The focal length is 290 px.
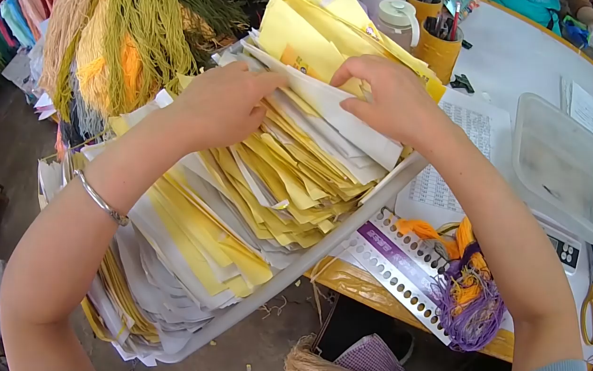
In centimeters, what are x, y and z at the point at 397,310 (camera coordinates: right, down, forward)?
(13.7, 17.0, 35.7)

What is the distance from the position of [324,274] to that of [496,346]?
0.289 metres

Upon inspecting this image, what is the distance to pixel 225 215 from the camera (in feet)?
1.032

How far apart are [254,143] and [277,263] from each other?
137 millimetres

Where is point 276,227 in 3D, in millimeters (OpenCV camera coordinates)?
(-21, 44, 308)

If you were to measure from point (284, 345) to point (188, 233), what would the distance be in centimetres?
79.3

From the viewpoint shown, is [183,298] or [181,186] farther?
[181,186]

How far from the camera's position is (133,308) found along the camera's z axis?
0.243 meters

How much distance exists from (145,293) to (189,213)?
0.101 metres

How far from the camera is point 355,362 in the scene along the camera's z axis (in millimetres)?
464

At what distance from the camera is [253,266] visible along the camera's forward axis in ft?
0.945

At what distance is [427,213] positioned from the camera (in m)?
0.416

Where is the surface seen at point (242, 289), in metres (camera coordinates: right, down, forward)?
(-0.059, 0.111, 0.300)

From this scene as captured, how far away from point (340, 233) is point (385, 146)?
0.374ft

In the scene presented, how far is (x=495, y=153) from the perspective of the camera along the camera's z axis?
17.21 inches

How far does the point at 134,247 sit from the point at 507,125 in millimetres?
644

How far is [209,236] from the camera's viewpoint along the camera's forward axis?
0.977 ft

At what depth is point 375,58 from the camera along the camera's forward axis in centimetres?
29.6

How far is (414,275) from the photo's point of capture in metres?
0.373
